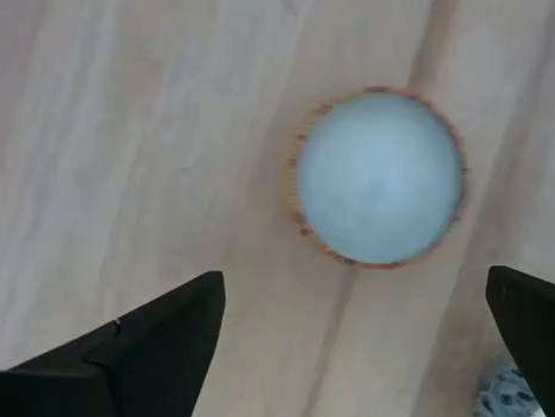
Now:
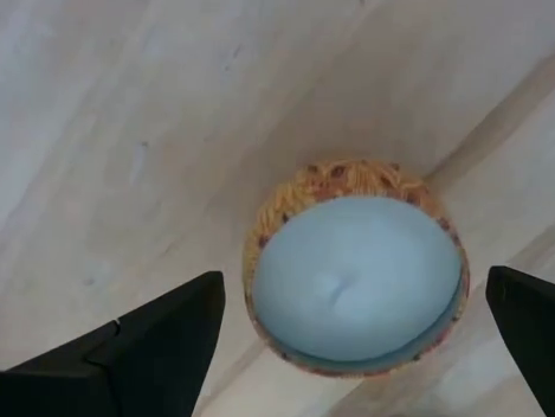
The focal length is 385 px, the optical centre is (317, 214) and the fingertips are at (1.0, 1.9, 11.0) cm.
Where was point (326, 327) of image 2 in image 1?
[372, 237]
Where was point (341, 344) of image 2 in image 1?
[390, 247]
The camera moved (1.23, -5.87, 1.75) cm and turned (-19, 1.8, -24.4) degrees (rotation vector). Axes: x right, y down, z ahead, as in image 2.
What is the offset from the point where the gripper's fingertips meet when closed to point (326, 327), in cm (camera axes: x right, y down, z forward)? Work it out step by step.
Match in image 1: (372, 237)
Lens distortion: small
With the camera's turn undone = (372, 237) rotated by (19, -1.8, 24.4) degrees = (374, 130)
Disparity in y = 130 - 327 = -197 px
Pixels from centre = 130 - 214 = -84 px
Depth = (focal length * move down - pixels from centre * move ahead) / disparity = (385 * (-5.87) - (-84) * 1.75) / (-197) = (-2259.95 - (-147)) / (-197) = -2112.95 / (-197) = 10.7 cm
Right of the camera = (x - centre x) * depth / focal length = (326 - 317) * 10.7 / 385 = 0.3 cm
Down from the camera = (y - centre y) * depth / focal length = (327 - 214) * 10.7 / 385 = 3.1 cm
Offset = (right, down, depth) - fingertips = (0.3, 3.1, 10.7) - (1.0, 1.9, 11.0) = (-0.7, 1.2, -0.3) cm
Between the fingers? maybe
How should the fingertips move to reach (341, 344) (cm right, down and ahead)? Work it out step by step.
Match in image 1: (390, 247)
Lens distortion: small
With the camera's turn undone = (390, 247) rotated by (19, -1.8, 24.4) degrees = (386, 147)
Disparity in y = 147 - 344 = -197 px
Pixels from centre = 147 - 214 = -67 px
Depth = (focal length * move down - pixels from centre * move ahead) / disparity = (385 * (-5.87) - (-67) * 1.75) / (-197) = (-2259.95 - (-117.25)) / (-197) = -2142.7 / (-197) = 10.9 cm
Right of the camera = (x - centre x) * depth / focal length = (341 - 317) * 10.9 / 385 = 0.7 cm
Down from the camera = (y - centre y) * depth / focal length = (344 - 214) * 10.9 / 385 = 3.7 cm
Offset = (right, down, depth) - fingertips = (0.7, 3.7, 10.9) - (1.0, 1.9, 11.0) = (-0.3, 1.8, -0.1) cm
Between the fingers? maybe
